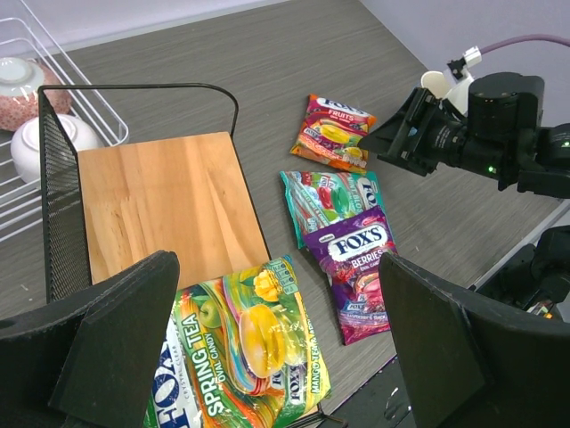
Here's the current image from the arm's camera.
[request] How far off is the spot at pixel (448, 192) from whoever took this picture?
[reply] ~635mm
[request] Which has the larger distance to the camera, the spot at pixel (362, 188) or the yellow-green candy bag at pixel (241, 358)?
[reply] the spot at pixel (362, 188)
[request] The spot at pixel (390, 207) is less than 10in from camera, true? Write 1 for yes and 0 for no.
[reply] 0
